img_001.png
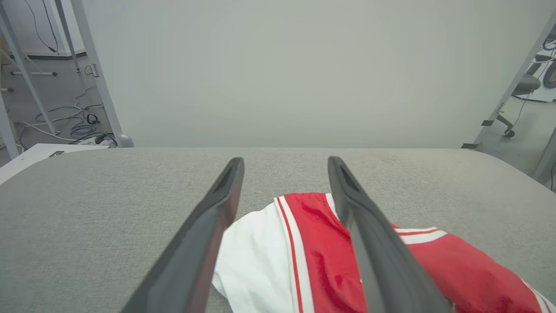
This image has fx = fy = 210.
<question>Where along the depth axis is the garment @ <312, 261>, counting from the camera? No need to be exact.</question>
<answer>223 mm</answer>
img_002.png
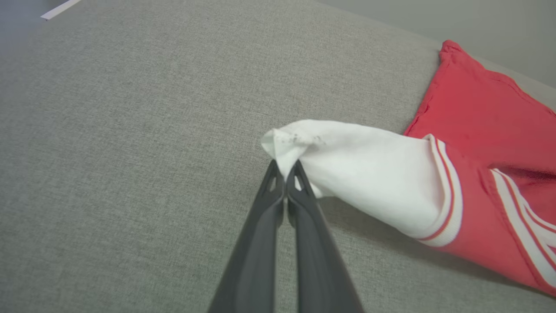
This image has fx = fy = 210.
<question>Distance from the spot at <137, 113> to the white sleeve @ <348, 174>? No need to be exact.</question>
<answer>168 mm</answer>
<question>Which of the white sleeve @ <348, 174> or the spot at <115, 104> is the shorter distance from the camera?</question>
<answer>The white sleeve @ <348, 174></answer>
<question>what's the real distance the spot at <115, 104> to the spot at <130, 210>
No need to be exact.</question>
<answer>91 mm</answer>
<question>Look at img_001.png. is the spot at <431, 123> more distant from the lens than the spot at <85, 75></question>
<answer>No</answer>
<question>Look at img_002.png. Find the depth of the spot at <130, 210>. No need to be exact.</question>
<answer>139 mm</answer>
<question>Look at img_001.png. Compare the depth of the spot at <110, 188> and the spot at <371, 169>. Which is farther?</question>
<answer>The spot at <371, 169></answer>
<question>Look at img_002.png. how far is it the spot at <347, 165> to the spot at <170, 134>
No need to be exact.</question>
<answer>135 mm</answer>
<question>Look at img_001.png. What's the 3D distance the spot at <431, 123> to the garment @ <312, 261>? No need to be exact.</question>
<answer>669 mm</answer>
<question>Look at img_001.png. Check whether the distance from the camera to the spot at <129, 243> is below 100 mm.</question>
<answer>No</answer>
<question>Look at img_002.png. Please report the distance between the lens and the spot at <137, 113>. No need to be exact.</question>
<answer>171 mm</answer>
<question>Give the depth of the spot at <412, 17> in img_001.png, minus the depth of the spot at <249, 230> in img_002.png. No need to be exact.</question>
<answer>432 mm</answer>
